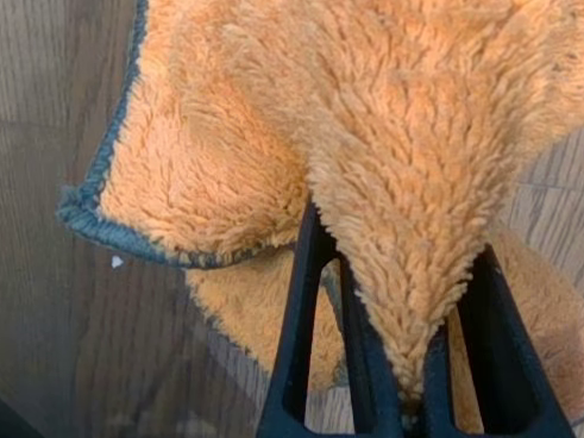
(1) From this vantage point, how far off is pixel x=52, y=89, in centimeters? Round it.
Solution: 45 cm
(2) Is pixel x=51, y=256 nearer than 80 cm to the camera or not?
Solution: yes
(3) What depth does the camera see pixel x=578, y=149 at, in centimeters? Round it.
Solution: 44 cm
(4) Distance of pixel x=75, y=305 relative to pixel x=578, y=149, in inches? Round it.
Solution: 13 in
